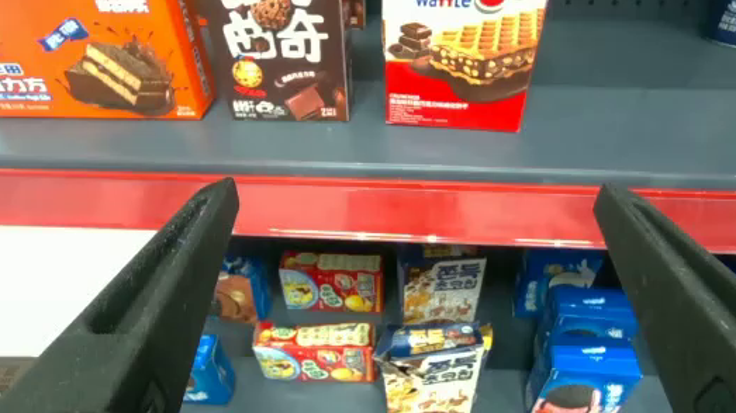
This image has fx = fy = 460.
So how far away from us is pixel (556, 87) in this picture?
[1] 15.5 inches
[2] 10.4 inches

[1]

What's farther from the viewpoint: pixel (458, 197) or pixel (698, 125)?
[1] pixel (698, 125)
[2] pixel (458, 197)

[1]

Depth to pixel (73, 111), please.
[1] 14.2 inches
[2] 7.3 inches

[1]

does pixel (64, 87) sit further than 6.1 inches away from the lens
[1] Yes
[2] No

[1]

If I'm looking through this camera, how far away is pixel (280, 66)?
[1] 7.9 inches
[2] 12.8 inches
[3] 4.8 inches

[2]

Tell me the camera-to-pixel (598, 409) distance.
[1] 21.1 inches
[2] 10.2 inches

[1]

